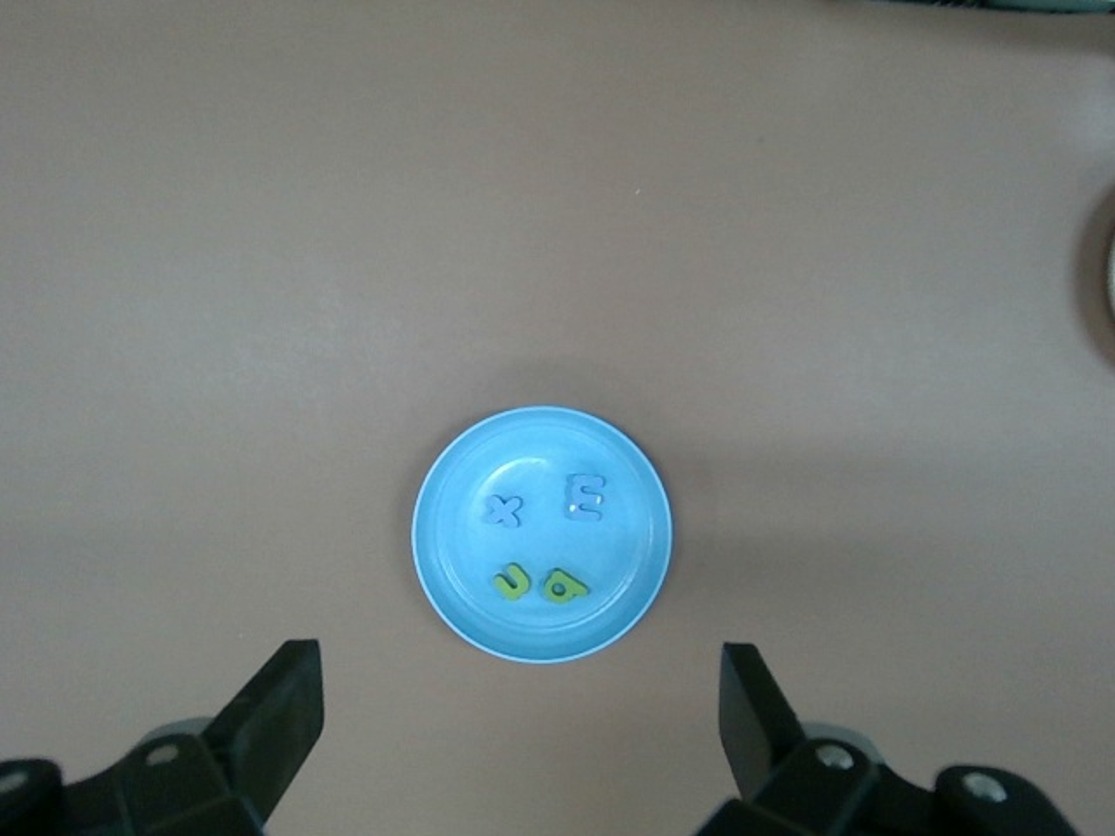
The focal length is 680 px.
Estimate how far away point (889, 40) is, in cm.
54.4
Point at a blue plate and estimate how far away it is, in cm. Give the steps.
Position in the image: (540, 539)
Endpoints: (413, 534), (671, 534)
Size in the image = 671 - 413 = 258 px
Actual size: about 20.0 cm
Depth = focal length * actual size / size in the image = 680 * 20.0 / 258 = 52.7 cm
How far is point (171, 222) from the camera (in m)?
0.520
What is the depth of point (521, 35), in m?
0.529
